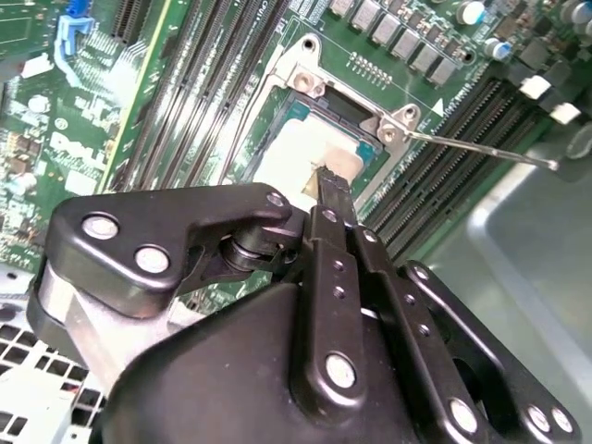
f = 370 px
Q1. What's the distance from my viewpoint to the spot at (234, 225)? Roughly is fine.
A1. About 10 centimeters from the camera.

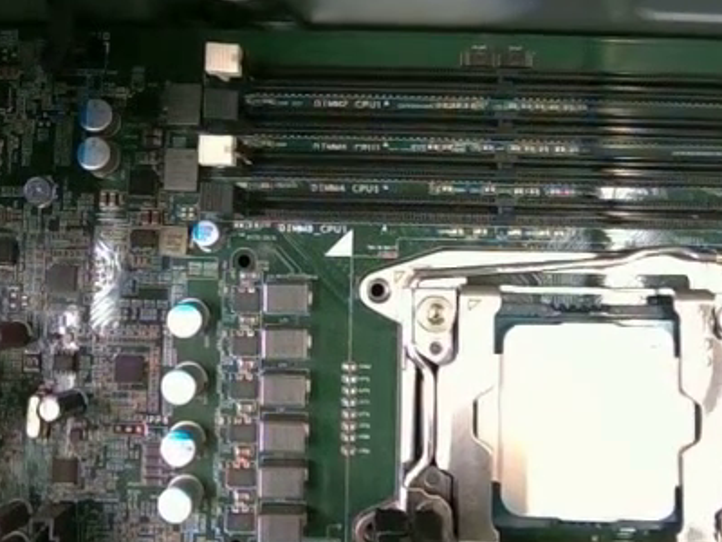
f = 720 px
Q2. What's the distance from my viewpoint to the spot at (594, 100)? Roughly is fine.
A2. About 17 centimeters from the camera.

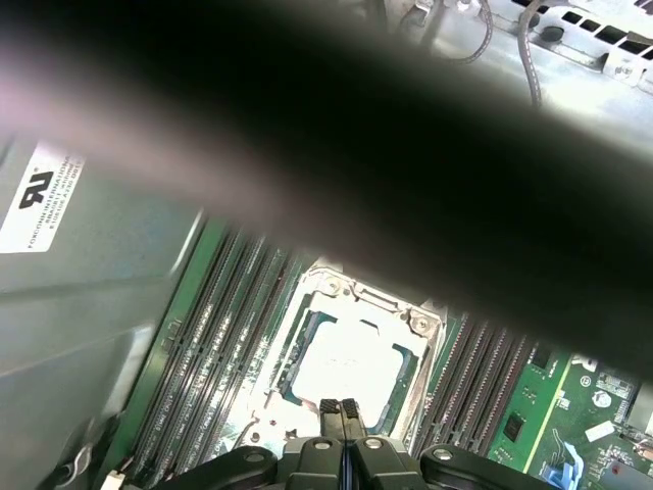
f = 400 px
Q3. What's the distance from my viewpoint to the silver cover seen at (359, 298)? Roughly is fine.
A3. About 19 centimeters from the camera.

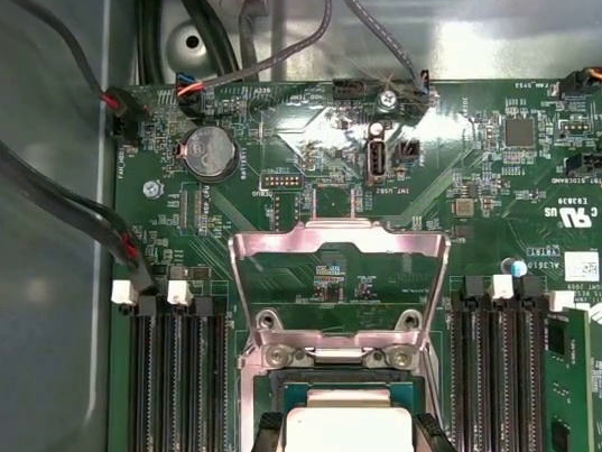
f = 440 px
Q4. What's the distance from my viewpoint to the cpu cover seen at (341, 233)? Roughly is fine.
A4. About 12 centimeters from the camera.

